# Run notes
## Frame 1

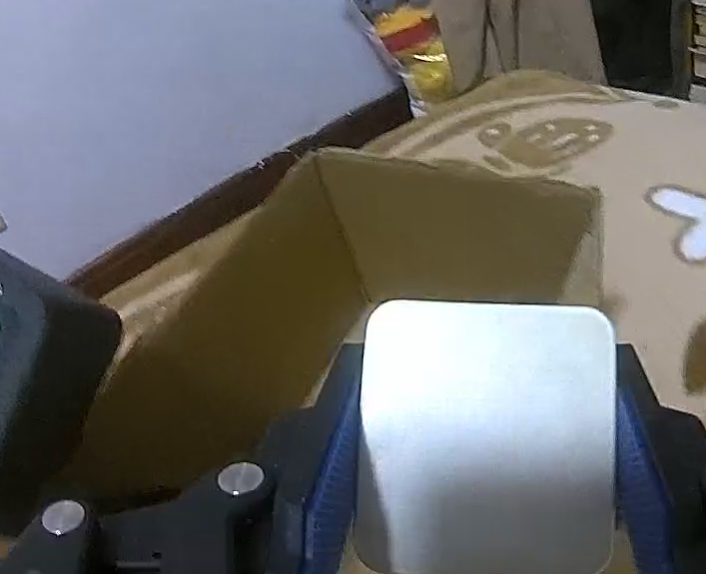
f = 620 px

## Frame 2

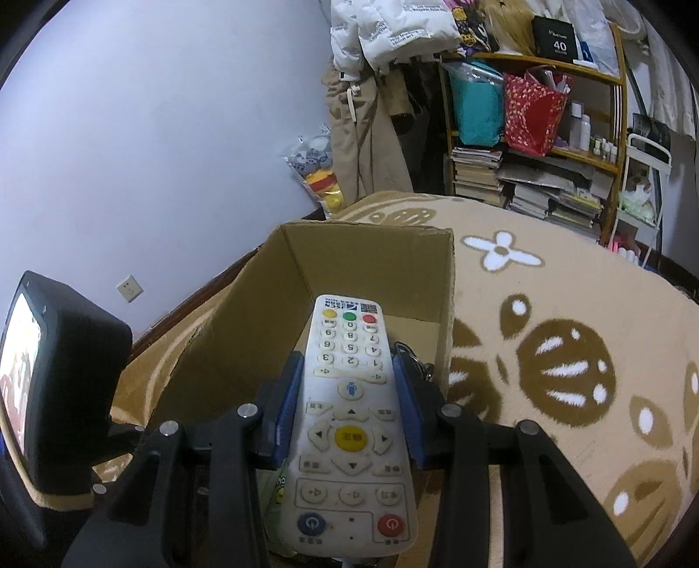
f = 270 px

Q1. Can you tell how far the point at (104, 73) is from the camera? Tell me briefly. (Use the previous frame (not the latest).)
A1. Roughly 102.7 centimetres.

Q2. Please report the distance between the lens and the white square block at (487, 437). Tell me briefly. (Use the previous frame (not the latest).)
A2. Approximately 10.6 centimetres.

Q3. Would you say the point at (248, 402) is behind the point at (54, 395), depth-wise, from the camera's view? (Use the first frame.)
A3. Yes.

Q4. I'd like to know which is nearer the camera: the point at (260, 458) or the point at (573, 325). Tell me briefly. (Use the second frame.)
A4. the point at (260, 458)

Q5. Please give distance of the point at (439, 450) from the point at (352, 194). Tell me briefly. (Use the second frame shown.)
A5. Roughly 109.9 centimetres in a straight line.

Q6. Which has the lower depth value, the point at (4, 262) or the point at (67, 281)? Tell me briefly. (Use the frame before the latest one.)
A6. Should be the point at (4, 262).

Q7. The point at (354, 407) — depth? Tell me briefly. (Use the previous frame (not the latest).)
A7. Estimated at 11.1 centimetres.

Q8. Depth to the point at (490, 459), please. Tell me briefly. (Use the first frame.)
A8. Approximately 10.5 centimetres.

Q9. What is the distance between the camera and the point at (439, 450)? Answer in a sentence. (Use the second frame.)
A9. The point at (439, 450) sits about 6.3 centimetres away.

